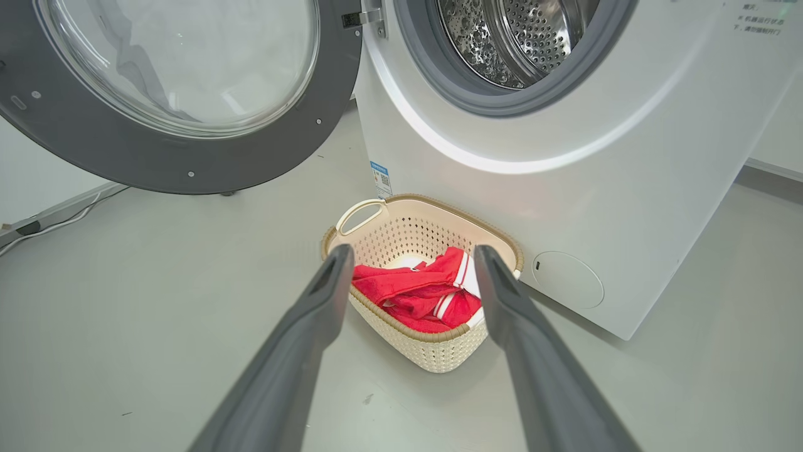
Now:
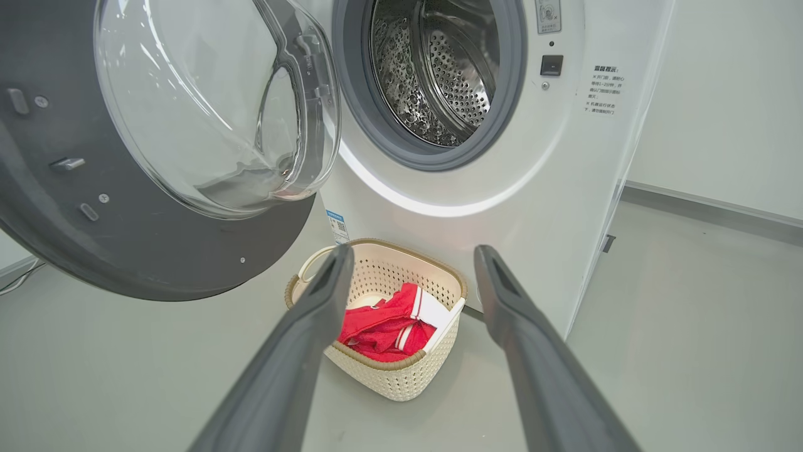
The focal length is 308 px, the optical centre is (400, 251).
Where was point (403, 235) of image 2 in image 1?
[452, 193]
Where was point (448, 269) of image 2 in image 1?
[502, 236]
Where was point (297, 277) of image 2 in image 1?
[335, 229]
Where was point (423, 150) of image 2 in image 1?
[484, 91]
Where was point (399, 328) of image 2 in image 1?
[439, 295]
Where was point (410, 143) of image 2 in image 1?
[469, 82]
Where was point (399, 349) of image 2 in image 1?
[437, 317]
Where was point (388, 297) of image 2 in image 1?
[429, 261]
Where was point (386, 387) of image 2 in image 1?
[420, 357]
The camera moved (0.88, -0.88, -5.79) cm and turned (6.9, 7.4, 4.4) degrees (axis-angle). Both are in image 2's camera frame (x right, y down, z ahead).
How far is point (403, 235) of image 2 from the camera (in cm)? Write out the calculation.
Same point in image 1: (452, 193)
Lens distortion: small
With the camera's turn undone = (452, 193) rotated by (-6.9, -7.4, -4.4) degrees = (408, 229)
Parallax in y = 229 - 235 = -6 px, too small to triangulate
Depth ≈ 61.7 cm
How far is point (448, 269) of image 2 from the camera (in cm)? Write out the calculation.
Same point in image 1: (502, 236)
Lens distortion: small
With the camera's turn undone = (502, 236) rotated by (-6.9, -7.4, -4.4) degrees = (459, 267)
Parallax in x = 459 - 448 = 11 px
Pixels from centre = 459 - 400 = 59 px
Depth = (focal length · move right - pixels from centre · move ahead) / parallax = (308 · 0.88 - 59 · (-5.79)) / 11 = (271.04 - (-341.61)) / 11 = 612.65 / 11 = 55.7 cm
